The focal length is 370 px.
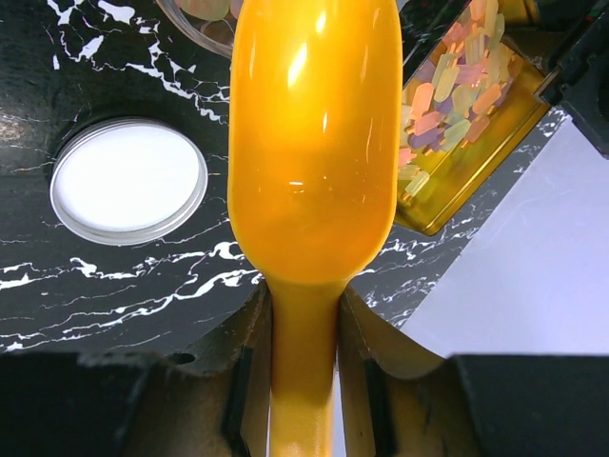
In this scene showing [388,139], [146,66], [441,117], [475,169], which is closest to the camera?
[388,139]

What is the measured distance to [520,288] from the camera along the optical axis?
632 mm

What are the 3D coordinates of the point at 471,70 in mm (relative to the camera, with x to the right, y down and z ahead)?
(131, -130, 296)

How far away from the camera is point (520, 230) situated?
24.51 inches

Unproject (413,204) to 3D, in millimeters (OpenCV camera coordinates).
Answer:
(105, -28, 371)

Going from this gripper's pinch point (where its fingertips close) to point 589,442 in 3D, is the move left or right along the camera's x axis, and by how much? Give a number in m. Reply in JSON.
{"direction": "right", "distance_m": 0.025}

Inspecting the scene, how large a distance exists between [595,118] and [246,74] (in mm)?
238

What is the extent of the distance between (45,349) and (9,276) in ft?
0.276

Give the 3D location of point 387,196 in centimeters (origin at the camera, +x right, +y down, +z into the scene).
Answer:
(2.4, -1.1, 11.5)

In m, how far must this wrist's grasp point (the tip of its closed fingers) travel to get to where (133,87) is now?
0.133

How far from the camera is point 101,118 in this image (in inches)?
7.45

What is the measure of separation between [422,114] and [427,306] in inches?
21.83

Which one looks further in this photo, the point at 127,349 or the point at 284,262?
the point at 127,349

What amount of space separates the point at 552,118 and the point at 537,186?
116mm

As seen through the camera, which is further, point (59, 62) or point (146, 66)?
point (146, 66)

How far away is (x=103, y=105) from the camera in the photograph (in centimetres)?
18.5

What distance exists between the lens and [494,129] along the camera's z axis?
1.124 ft

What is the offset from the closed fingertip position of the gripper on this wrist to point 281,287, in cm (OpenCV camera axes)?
(-0.7, -0.2, -3.3)

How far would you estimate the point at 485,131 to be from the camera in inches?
13.80

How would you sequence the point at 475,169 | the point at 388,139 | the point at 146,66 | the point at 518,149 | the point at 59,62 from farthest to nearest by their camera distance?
the point at 518,149, the point at 475,169, the point at 146,66, the point at 59,62, the point at 388,139

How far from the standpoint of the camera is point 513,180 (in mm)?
600

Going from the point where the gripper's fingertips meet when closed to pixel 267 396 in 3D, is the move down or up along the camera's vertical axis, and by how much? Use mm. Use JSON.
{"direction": "down", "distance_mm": 33}

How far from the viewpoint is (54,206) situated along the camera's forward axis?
197 mm

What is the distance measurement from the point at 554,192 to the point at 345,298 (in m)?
0.600

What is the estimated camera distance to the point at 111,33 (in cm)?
16.7

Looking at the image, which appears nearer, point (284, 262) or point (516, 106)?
point (284, 262)

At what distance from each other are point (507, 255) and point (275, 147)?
0.648 meters
